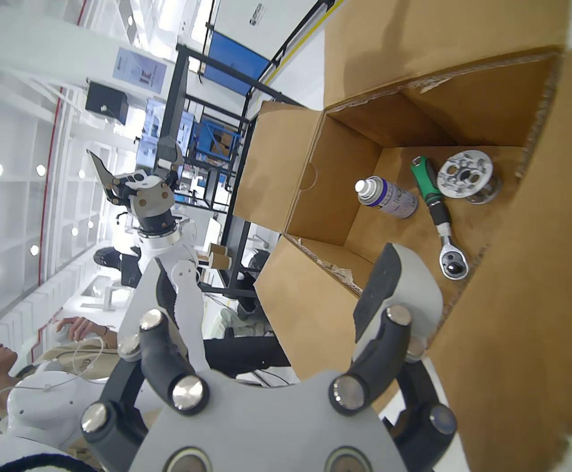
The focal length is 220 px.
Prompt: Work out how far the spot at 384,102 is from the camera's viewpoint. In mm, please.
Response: It's roughly 255 millimetres from the lens.

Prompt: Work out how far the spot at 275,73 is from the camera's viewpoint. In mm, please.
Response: It's roughly 3155 millimetres from the lens.

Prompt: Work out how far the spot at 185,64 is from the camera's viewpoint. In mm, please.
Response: It's roughly 632 millimetres from the lens.

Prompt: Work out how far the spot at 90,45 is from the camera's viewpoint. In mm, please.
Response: It's roughly 2469 millimetres from the lens.

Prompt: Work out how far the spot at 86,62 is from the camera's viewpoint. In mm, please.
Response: It's roughly 2524 millimetres from the lens.

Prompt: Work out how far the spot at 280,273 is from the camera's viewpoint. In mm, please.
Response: It's roughly 375 millimetres from the lens.

